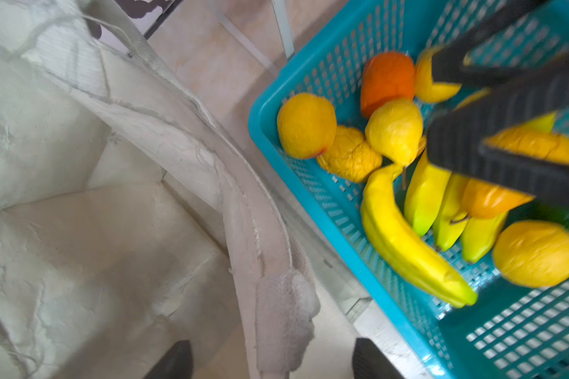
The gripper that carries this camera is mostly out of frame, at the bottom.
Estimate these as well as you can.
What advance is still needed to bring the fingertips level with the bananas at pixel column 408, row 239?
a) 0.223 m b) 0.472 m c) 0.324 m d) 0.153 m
d) 0.153 m
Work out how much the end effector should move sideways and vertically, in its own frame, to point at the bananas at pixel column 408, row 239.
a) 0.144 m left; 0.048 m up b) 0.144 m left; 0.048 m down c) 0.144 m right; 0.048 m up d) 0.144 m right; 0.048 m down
d) 0.144 m right; 0.048 m down
